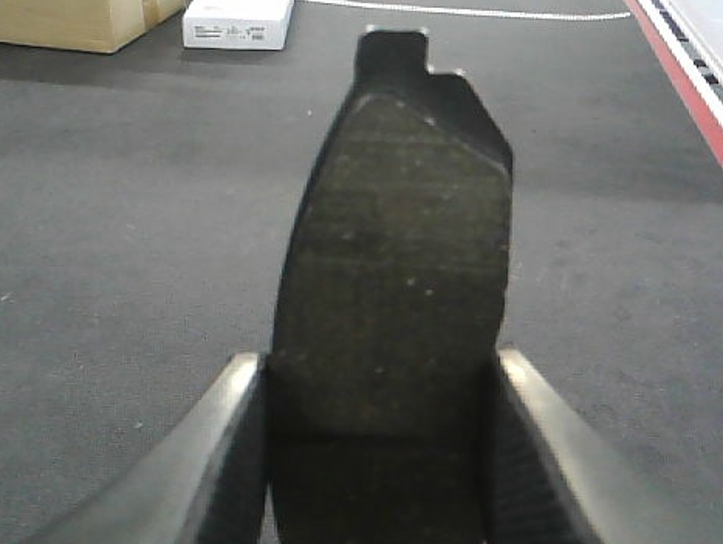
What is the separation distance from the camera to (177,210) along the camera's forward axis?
68.8 cm

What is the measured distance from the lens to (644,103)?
0.925m

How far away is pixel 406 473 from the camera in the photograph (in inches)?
5.05

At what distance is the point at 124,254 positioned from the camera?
2.058 ft

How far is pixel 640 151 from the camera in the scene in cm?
81.3

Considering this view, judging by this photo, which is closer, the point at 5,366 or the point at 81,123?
the point at 5,366

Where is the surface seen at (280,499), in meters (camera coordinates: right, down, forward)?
(-0.013, 0.037, 0.129)

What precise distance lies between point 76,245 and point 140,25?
1.805 ft

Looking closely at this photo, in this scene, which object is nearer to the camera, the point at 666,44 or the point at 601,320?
the point at 601,320

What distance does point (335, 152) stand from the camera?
4.59 inches

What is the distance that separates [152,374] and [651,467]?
313 millimetres

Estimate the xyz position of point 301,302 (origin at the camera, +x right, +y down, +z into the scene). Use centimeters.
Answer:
(-0.9, 0.5, 12.1)

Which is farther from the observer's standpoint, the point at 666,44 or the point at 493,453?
the point at 666,44

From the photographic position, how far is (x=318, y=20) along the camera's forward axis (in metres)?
1.181

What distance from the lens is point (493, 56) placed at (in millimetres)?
1062

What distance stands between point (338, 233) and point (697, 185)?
72.0 centimetres

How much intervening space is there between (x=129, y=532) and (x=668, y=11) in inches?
52.22

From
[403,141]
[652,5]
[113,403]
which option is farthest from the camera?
[652,5]

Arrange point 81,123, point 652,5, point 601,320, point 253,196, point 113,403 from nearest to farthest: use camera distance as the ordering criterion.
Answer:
1. point 113,403
2. point 601,320
3. point 253,196
4. point 81,123
5. point 652,5

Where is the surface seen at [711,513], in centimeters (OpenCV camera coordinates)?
(19.0, 13.1, 42.9)

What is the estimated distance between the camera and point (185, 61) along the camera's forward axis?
3.316ft

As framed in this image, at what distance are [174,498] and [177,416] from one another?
0.419 m

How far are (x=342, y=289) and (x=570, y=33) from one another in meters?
1.145
